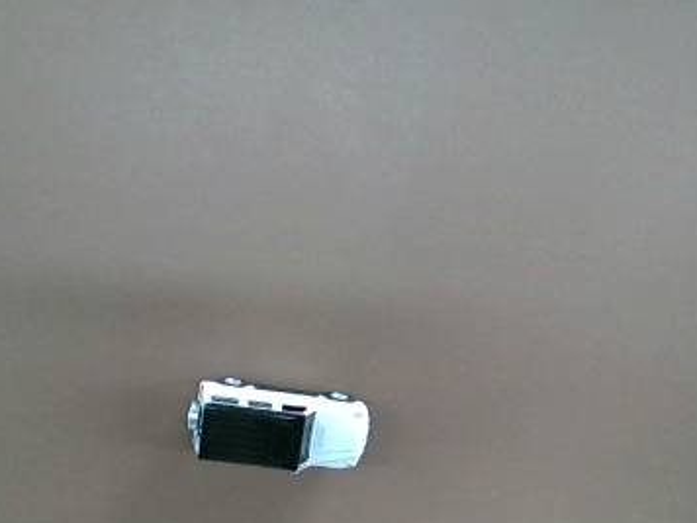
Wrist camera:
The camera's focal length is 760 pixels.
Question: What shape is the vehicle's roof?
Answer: It is roughly rectangular.

Question: What is the distance between the camera and the spot at pixel [580, 192] (metres)?
Answer: 0.570

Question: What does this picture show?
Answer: A small white toy vehicle with a black roof sits on a plain brownish-grey surface, seen from above.

Question: Could you estimate how far the white jeep toy at pixel [277, 429] is from the camera (metres)?
Answer: 0.492

Question: Say whether the spot at pixel [359, 116] is located less than 1.1 m from the camera that shot this. Return a boolean.
Answer: True

